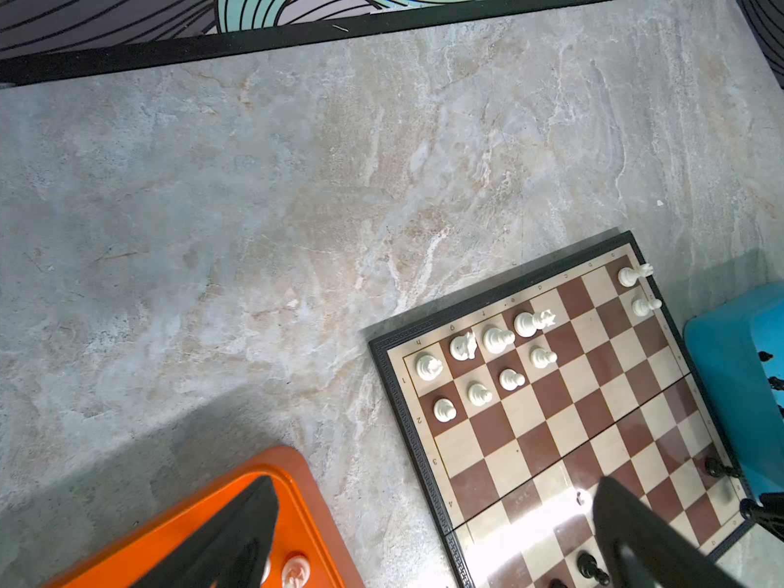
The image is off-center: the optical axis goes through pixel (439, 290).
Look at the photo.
What move, in centimeters along the camera axes (x right, y down, z forward), would bring the gripper's fingertips exactly to the white pawn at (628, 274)? (19.0, -7.6, 22.9)
